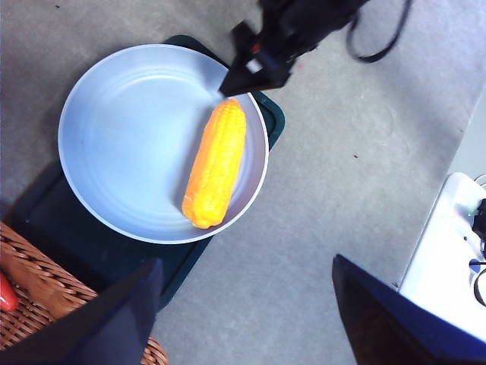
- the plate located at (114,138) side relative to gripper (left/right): Left
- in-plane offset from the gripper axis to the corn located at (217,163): Left by 3 centimeters / down by 3 centimeters
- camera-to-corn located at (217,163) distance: 34 centimeters
